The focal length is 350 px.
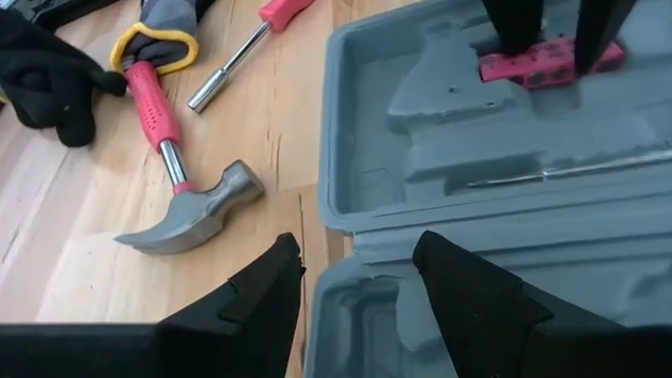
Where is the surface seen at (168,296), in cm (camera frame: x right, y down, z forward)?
(-7.2, 4.6, 14.8)

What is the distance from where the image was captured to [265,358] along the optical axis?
6.5cm

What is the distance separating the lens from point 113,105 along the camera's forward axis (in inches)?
9.45

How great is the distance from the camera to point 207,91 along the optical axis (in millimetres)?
206

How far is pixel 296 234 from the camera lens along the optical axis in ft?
0.465

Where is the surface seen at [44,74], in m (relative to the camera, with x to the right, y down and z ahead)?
(-0.199, -0.078, 0.236)

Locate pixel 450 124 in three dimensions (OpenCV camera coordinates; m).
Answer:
(0.045, -0.025, 0.135)

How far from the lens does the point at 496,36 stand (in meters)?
0.146

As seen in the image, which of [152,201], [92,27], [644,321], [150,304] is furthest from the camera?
[92,27]

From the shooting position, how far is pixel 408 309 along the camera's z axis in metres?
0.105

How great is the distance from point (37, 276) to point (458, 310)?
0.213 metres

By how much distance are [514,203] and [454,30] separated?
0.091m

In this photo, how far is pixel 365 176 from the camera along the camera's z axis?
0.142 m

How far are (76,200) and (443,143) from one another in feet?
0.681

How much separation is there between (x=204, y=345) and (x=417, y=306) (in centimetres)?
7.7

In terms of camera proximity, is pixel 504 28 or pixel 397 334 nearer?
pixel 397 334

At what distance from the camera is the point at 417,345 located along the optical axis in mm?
100

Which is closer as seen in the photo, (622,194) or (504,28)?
(622,194)

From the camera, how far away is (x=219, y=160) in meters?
0.179

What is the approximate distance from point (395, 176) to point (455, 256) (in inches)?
2.13

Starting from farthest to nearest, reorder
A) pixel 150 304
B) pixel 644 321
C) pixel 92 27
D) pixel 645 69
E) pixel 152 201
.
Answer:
pixel 92 27 → pixel 152 201 → pixel 150 304 → pixel 645 69 → pixel 644 321

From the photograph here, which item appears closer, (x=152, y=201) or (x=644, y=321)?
(x=644, y=321)

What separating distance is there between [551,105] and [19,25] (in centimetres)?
34.4
